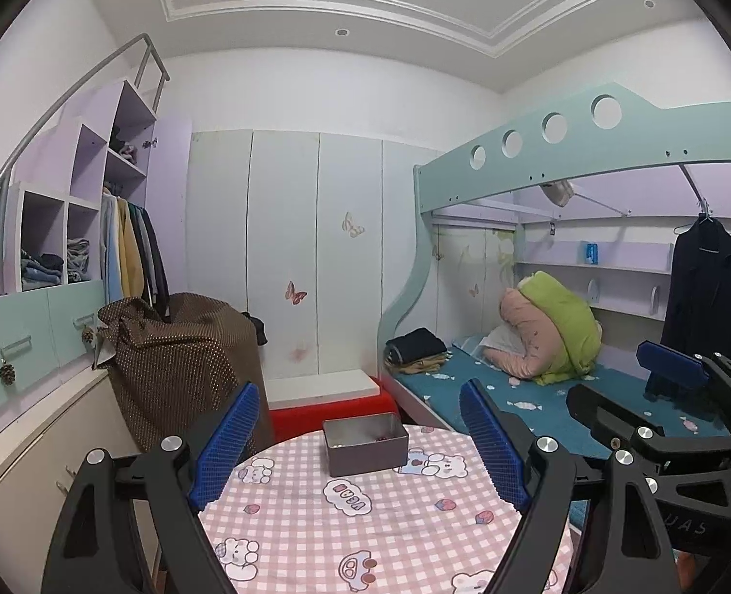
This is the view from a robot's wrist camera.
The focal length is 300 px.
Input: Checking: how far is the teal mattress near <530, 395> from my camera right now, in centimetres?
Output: 125.6 cm
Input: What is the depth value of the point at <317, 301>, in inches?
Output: 68.9 in
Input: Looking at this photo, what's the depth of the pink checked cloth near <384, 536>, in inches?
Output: 12.6 in
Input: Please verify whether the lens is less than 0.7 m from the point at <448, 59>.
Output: no
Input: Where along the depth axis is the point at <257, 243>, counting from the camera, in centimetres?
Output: 160.0 cm
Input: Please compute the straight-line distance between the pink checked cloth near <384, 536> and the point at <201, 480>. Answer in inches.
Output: 15.3 in
